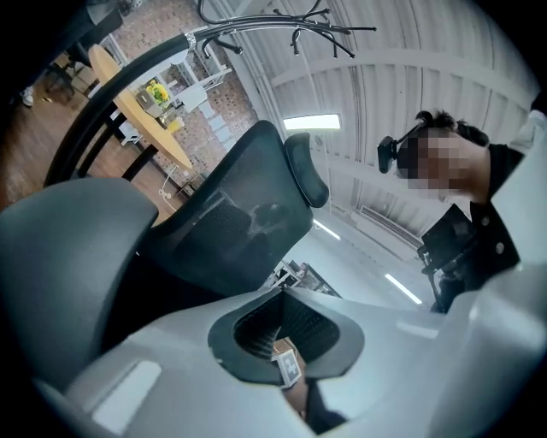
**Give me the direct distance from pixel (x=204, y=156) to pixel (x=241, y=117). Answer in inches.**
It comes to 41.1 inches.

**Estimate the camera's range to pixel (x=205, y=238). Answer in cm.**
Roughly 31.2 centimeters from the viewpoint.

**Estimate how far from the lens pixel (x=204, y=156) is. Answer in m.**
I'd say 2.105 meters.

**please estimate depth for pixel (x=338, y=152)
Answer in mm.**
It's 2123 millimeters away.

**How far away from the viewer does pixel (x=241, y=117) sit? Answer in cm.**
Looks like 208.6 centimeters.

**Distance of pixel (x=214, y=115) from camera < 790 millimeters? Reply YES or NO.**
NO

